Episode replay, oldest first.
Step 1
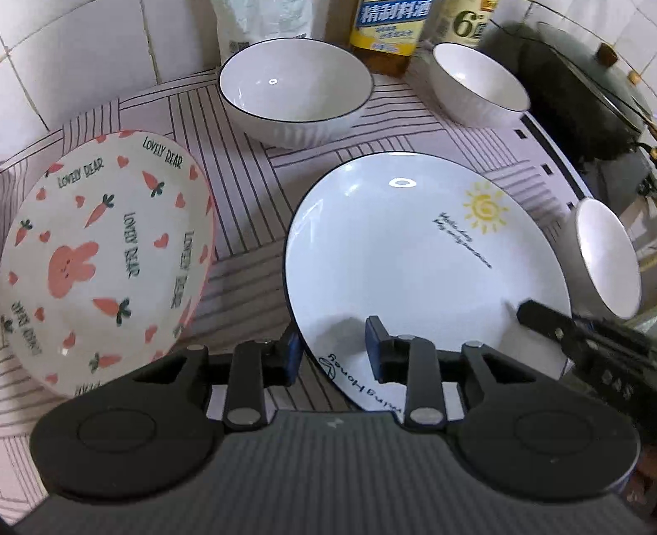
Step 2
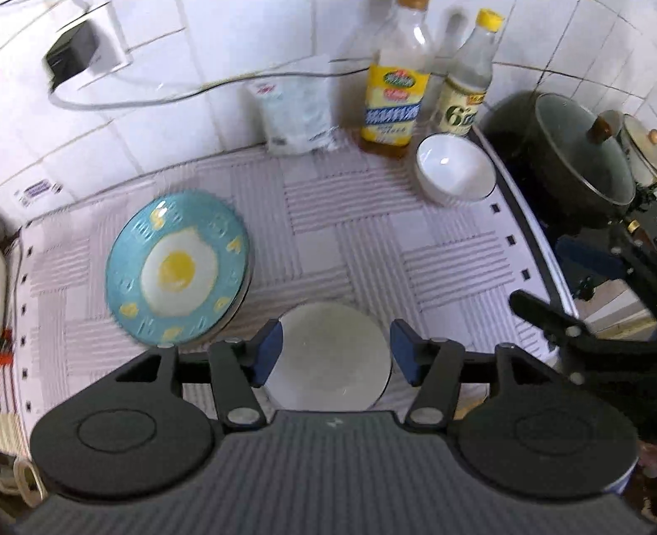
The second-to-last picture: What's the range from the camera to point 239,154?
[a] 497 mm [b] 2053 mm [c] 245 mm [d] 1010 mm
c
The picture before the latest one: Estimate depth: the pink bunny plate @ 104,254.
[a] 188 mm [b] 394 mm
a
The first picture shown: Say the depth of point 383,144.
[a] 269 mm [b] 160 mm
a
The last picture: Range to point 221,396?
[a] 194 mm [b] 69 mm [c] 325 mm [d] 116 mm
b
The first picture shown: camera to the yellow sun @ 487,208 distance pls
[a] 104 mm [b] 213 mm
b
